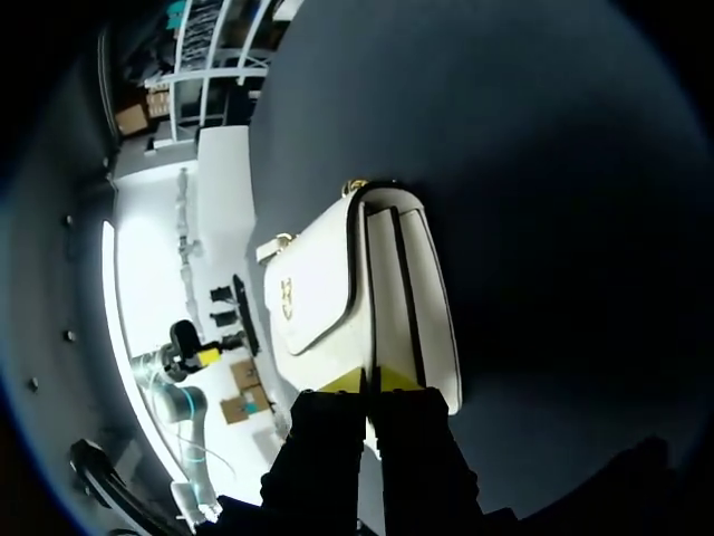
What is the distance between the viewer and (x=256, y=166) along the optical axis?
0.449 metres

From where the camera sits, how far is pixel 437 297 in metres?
0.126

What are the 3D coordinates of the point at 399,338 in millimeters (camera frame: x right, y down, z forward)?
(17, 33, 123)

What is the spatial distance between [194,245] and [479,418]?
7.582 ft

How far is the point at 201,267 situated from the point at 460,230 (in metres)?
2.333

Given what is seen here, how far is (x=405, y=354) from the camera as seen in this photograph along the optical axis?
0.399 ft

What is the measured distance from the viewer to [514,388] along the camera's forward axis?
0.095 meters

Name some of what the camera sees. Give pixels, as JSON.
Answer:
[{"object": "bag", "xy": [336, 292]}]

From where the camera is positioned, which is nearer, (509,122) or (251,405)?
(509,122)

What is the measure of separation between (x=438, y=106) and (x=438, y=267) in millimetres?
90

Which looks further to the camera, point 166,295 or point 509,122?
point 166,295

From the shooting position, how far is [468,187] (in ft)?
0.330

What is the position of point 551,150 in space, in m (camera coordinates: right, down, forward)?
(0.073, -0.051, 0.063)

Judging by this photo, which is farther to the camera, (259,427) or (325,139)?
(259,427)

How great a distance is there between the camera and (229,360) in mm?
2198

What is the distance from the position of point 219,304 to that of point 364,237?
7.398 ft

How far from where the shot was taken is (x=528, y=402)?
0.088 metres

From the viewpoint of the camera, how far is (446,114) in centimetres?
9.7
